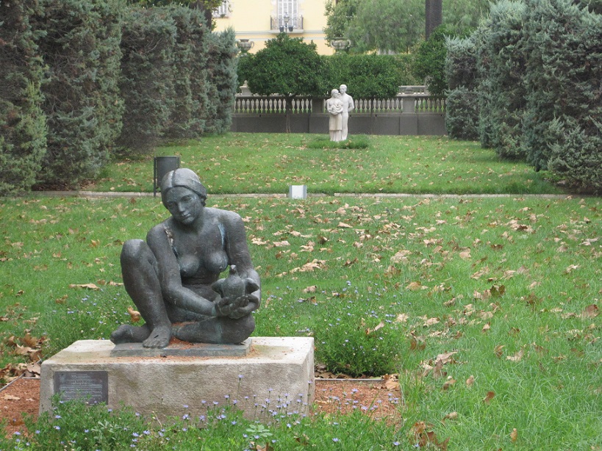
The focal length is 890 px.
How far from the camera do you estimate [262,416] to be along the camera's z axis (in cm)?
485

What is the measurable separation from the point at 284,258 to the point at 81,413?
523 centimetres

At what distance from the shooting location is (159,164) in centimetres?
1391

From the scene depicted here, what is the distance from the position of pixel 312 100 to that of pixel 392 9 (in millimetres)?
21754

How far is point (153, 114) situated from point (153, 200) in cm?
728

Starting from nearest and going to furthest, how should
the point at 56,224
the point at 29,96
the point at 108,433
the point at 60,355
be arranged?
the point at 108,433
the point at 60,355
the point at 56,224
the point at 29,96

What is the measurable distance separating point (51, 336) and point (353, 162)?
14.7 metres

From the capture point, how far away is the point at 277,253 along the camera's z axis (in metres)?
9.77

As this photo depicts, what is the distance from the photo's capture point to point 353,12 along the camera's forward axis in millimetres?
66125

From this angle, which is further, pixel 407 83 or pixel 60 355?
pixel 407 83

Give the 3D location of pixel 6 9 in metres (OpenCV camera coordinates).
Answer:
(-4.61, -3.38, 13.97)

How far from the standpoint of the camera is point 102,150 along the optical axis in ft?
58.9

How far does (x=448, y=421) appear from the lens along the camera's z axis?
4770 mm

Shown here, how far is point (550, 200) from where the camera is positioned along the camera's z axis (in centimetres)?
1420

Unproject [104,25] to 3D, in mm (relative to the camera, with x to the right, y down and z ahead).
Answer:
(-3814, -3892, 17344)

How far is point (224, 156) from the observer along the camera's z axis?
872 inches

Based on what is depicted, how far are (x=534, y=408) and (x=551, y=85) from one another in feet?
36.5

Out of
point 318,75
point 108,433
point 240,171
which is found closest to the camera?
point 108,433

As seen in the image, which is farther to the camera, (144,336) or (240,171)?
(240,171)

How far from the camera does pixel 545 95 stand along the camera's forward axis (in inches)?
601

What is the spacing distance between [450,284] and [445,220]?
4121 mm

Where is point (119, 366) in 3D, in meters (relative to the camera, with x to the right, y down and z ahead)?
(-1.00, 0.78, 4.90)

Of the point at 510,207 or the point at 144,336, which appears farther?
the point at 510,207
